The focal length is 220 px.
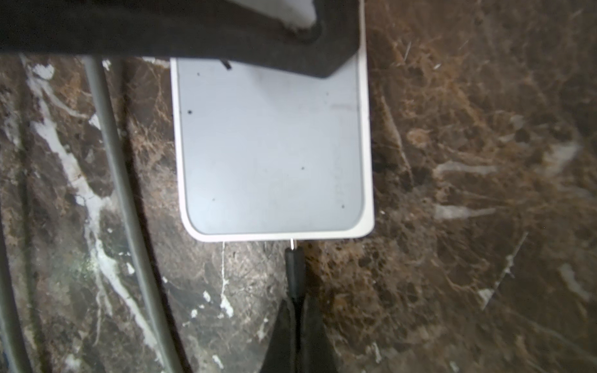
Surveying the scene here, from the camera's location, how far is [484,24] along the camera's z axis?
8.6cm

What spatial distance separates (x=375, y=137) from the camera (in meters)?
0.09

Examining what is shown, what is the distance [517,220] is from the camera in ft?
0.29

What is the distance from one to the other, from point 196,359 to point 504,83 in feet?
0.58

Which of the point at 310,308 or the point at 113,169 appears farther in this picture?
the point at 113,169

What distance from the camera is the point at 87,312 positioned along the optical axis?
113 mm

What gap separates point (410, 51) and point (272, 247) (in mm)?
99

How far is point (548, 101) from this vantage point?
0.277 feet

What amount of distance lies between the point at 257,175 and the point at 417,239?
71 millimetres

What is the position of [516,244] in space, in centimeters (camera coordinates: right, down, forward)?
(8.8, 2.2, 8.8)

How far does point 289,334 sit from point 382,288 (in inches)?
1.75

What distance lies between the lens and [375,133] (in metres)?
0.09

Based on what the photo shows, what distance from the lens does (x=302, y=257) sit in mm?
93

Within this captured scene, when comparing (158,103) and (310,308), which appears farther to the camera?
(158,103)

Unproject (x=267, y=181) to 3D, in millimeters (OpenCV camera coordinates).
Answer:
(-11, -2, 81)

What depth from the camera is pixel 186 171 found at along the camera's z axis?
0.09m

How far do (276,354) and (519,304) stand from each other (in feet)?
0.33

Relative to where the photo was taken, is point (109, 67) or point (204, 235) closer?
point (204, 235)

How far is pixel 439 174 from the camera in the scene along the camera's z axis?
0.296ft

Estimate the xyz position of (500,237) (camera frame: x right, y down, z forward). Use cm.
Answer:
(8.2, 1.9, 8.8)

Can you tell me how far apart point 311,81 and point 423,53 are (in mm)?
52
